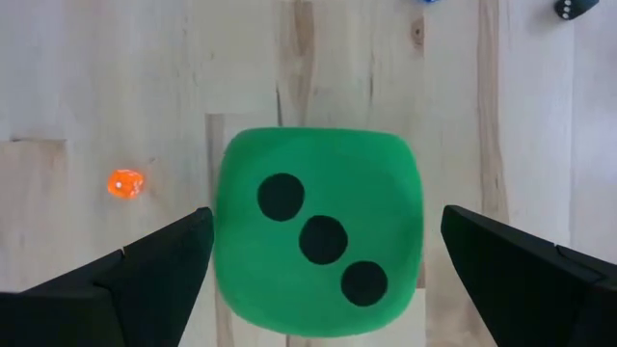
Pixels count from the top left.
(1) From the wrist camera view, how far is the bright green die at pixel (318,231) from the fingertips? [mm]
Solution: 7
